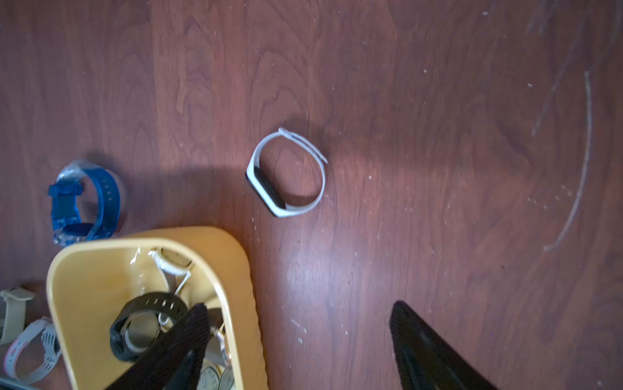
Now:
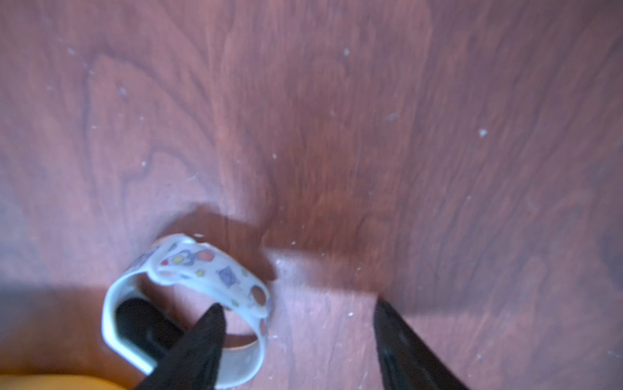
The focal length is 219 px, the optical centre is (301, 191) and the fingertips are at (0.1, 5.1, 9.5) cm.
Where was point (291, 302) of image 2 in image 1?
[337, 170]
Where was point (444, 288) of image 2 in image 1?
[420, 156]
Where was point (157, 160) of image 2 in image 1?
[281, 94]
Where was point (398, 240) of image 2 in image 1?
[392, 128]
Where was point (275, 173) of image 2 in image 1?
[333, 96]
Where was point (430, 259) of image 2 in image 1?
[409, 139]
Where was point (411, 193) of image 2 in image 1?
[396, 102]
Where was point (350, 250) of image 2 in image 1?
[368, 136]
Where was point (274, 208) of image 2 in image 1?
[331, 114]
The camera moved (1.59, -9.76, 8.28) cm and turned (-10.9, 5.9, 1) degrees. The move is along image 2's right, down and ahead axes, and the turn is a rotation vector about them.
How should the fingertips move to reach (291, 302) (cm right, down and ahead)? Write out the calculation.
Same point in image 1: (337, 170)
Lens distortion: small
With the camera's turn undone = (337, 170) rotated by (10.9, -5.9, -1) degrees = (314, 127)
Parallax in y = 127 − 302 = -175 px
Pixels from centre = 127 − 191 = -64 px
Depth = (focal length × move down − pixels from centre × move ahead) ÷ parallax = (219 × (-9.76) − (-64) × 8.28) ÷ (-175) = (-2137.44 − (-529.92)) ÷ (-175) = -1607.52 ÷ (-175) = 9.2 cm
Right of the camera ≈ -0.4 cm
Down from the camera ≈ 4.4 cm
From the fingertips = (right, down, depth) − fingertips = (-0.4, 4.4, 9.2) − (0.1, 5.1, 9.5) = (-0.5, -0.7, -0.3) cm
Between the fingers? yes
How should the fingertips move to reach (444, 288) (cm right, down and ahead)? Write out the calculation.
Same point in image 1: (420, 156)
Lens distortion: small
With the camera's turn undone = (420, 156) rotated by (10.9, -5.9, -1) degrees = (396, 112)
Parallax in y = 112 − 288 = -176 px
Pixels from centre = 112 − 191 = -79 px
Depth = (focal length × move down − pixels from centre × move ahead) ÷ parallax = (219 × (-9.76) − (-79) × 8.28) ÷ (-176) = (-2137.44 − (-654.12)) ÷ (-176) = -1483.32 ÷ (-176) = 8.4 cm
Right of the camera ≈ 5.6 cm
Down from the camera ≈ 3.5 cm
From the fingertips = (right, down, depth) − fingertips = (5.6, 3.5, 8.4) − (0.1, 5.1, 9.5) = (5.5, -1.6, -1.1) cm
Between the fingers? no
